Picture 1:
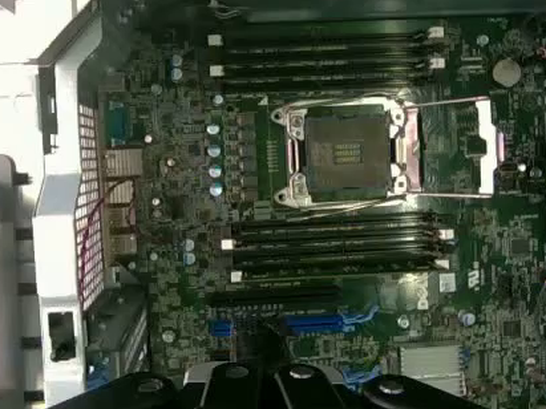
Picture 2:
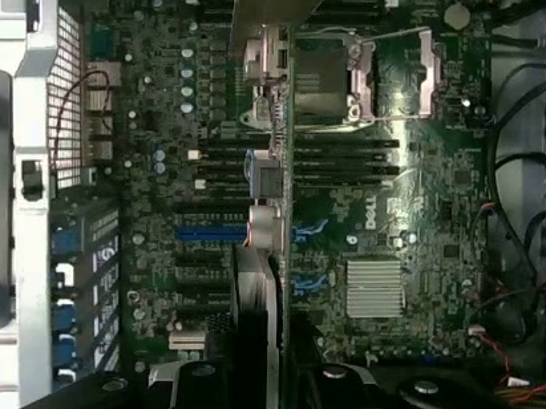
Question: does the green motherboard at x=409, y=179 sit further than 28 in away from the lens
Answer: No

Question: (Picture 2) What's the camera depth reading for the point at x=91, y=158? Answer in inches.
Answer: Roughly 14.6 in from the viewpoint.

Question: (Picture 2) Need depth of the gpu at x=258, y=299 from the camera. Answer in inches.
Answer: I'd say 5.5 in.

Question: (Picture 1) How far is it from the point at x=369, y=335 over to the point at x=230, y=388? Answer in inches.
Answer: 11.5 in or so.

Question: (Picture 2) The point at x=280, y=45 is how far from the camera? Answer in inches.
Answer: Close to 5.4 in.

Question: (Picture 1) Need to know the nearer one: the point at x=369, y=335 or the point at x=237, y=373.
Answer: The point at x=237, y=373 is in front.

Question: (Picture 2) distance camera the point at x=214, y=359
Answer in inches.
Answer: The point at x=214, y=359 sits about 4.7 in away.

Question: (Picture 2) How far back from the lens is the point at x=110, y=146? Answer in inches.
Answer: Maybe 14.8 in.

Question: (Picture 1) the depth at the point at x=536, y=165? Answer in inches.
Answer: It's about 14.9 in away.

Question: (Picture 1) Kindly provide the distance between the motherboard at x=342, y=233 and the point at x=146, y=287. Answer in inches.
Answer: That's roughly 5.5 in.

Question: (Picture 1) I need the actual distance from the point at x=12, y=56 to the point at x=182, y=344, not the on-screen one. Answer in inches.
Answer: Around 9.3 in, point to point.

